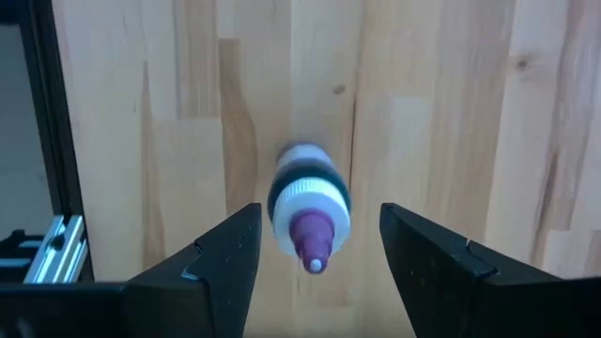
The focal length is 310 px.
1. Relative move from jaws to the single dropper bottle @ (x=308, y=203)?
left 0.3 inches, then up 0.1 inches, then forward 0.2 inches
